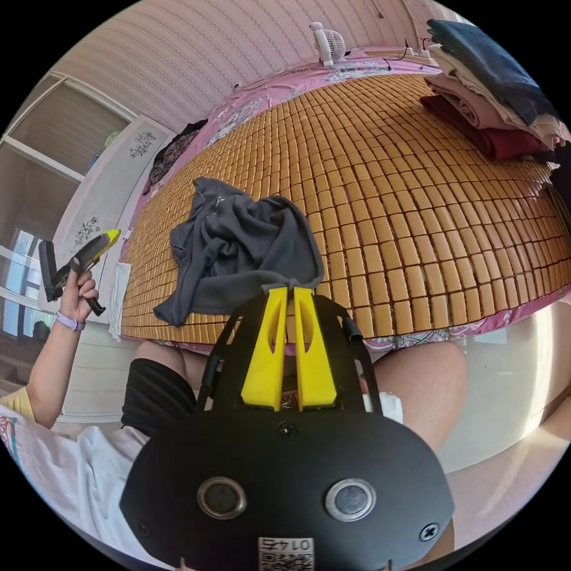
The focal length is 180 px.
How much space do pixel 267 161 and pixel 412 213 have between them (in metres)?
0.363

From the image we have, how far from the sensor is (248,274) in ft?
0.925

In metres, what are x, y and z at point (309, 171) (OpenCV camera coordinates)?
(0.047, -0.220, 0.307)

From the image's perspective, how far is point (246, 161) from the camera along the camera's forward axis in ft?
1.442

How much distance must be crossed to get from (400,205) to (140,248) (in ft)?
3.235

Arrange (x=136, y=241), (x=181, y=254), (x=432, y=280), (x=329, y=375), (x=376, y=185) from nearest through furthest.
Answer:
(x=329, y=375)
(x=432, y=280)
(x=376, y=185)
(x=181, y=254)
(x=136, y=241)

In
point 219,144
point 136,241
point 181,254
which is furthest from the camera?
point 136,241

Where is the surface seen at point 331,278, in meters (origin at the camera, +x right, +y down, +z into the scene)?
(0.062, -0.009, 0.239)

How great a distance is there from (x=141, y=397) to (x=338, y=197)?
572 mm

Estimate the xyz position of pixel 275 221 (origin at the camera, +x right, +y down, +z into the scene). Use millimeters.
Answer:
(-17, -112, 301)

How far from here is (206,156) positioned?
61.7 cm

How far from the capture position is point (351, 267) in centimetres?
23.0

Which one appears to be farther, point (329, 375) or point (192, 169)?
point (192, 169)

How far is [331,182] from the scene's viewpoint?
10.90 inches

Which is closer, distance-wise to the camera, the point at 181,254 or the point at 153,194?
the point at 181,254

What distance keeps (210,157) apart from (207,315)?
2.172 feet

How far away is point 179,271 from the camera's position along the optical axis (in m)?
0.417

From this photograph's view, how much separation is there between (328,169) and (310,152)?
0.088m

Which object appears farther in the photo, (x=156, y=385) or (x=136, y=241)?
(x=136, y=241)

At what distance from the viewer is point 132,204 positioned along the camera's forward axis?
1.000m

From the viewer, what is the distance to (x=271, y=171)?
0.375 meters

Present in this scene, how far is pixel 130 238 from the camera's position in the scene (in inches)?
34.93

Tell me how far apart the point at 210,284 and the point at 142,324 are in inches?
15.34
